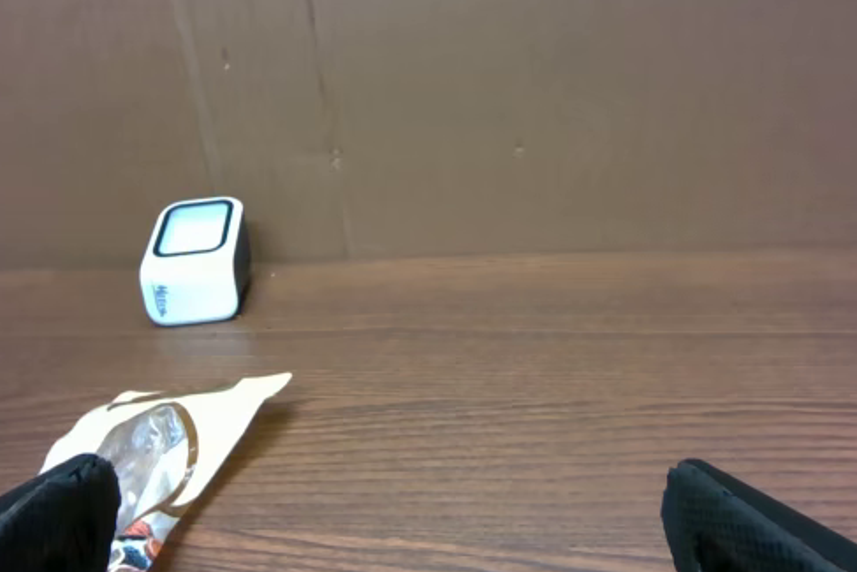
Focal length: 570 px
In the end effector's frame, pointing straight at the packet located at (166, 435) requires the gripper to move down.
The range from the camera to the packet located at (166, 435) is 34.0 cm.
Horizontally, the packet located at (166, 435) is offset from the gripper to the left.
